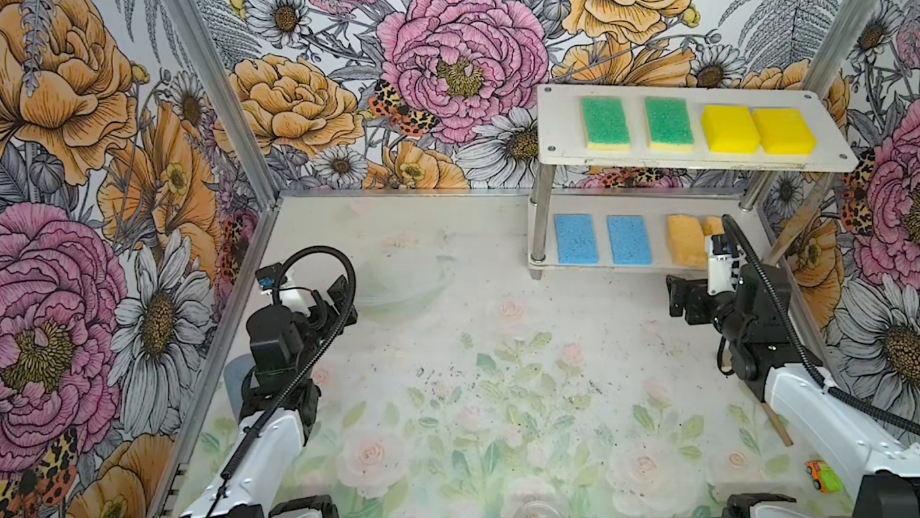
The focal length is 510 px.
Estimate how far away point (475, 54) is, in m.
1.020
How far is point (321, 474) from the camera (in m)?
0.829
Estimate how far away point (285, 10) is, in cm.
95.0
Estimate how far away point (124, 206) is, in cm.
79.1
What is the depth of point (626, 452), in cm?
85.3
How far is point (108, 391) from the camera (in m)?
0.754
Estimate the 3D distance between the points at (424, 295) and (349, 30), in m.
0.541
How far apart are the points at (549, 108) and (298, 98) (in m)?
0.553
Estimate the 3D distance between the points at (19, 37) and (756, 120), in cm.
102.1
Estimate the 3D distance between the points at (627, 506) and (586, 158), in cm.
55.2
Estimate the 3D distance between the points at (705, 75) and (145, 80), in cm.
103.5
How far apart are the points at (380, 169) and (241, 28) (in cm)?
41.1
